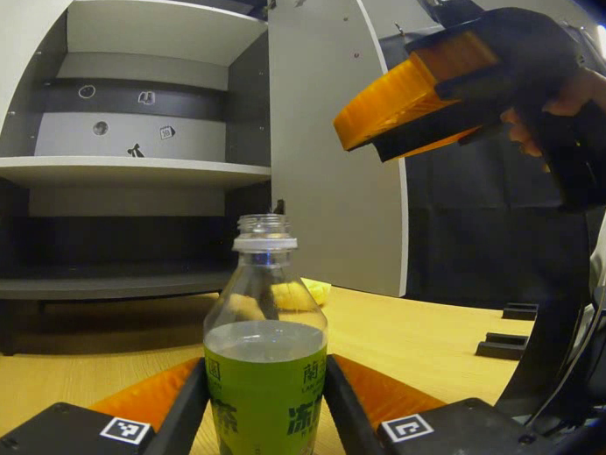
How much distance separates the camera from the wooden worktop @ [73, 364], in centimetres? 26.1
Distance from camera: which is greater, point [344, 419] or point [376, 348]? point [376, 348]
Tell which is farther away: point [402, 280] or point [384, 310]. point [384, 310]
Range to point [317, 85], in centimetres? 38.1
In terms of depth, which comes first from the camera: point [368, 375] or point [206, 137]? point [368, 375]
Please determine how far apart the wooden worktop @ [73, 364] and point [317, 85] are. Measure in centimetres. 61.2
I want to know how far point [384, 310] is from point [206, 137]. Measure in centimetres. 66.0
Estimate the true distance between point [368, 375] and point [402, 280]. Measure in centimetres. 20.1
